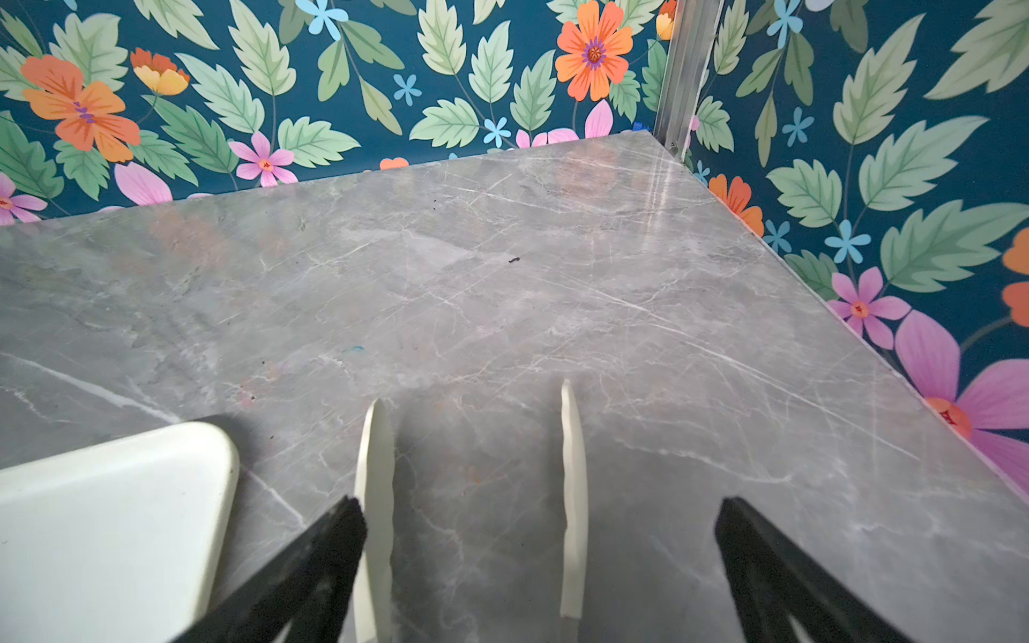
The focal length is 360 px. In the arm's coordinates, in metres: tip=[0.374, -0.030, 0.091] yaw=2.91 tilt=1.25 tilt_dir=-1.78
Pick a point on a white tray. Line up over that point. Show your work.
White tray: pixel (116, 512)
Where the gripper would land: (545, 582)
Error right in the picture: about -0.203 m
Error up in the picture: about 0.028 m
Picture right, in the arm's axes = (cos(yaw), sin(yaw)) = (cos(2.91), sin(2.91)) = (-0.973, 0.230)
Picture up, in the arm's axes = (-sin(yaw), cos(yaw)) = (-0.230, -0.973)
Move = error right * picture right + error up * picture up = -0.203 * (-0.973, 0.230) + 0.028 * (-0.230, -0.973) = (0.191, -0.074) m
Target = tip + move = (0.374, -0.030) + (0.191, -0.074) = (0.565, -0.104) m
Length of the move = sqrt(0.191^2 + (-0.074)^2) = 0.205 m
Lined up before moving (within 0.02 m)? 0.205 >= 0.02, so no
